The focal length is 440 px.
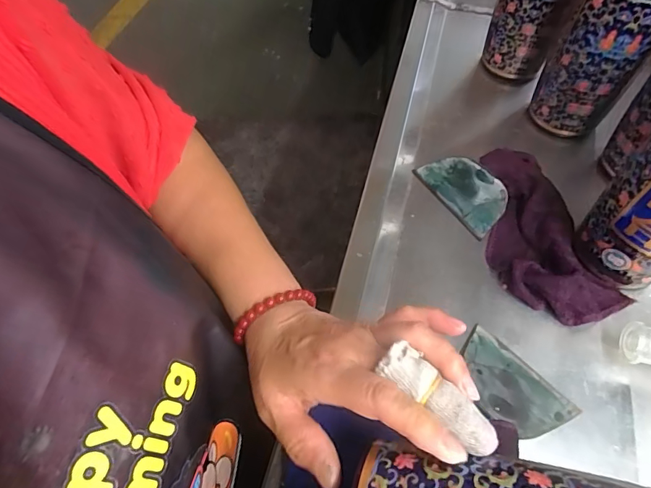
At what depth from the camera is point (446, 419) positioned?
8.65 inches

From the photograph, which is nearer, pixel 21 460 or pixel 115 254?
pixel 21 460

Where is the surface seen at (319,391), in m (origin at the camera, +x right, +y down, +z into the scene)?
(-0.003, 0.081, 0.239)

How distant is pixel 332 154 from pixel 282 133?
205 mm

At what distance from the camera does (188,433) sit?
0.805 feet

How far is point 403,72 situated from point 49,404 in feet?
2.19

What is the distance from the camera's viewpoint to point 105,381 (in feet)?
0.66

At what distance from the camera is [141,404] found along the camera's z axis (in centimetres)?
21.8

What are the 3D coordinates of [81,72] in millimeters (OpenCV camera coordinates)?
(-134, -94, 240)

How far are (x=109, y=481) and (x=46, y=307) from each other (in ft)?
0.29

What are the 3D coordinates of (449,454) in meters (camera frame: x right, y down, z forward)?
(0.058, 0.098, 0.204)

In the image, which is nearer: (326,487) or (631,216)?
(326,487)

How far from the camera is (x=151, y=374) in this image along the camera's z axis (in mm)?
224

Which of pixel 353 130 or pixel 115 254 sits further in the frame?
pixel 353 130

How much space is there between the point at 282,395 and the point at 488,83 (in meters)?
0.47

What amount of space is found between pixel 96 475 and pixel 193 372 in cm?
6.7

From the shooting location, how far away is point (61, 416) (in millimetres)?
186

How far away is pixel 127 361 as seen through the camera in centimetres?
21.2

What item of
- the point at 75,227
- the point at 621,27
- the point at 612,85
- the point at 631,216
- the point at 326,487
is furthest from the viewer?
the point at 612,85

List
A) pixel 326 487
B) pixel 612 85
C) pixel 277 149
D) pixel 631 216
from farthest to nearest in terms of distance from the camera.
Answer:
pixel 277 149
pixel 612 85
pixel 631 216
pixel 326 487

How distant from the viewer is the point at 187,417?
24.4cm

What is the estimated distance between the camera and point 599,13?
380mm

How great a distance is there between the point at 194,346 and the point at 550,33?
47.8cm
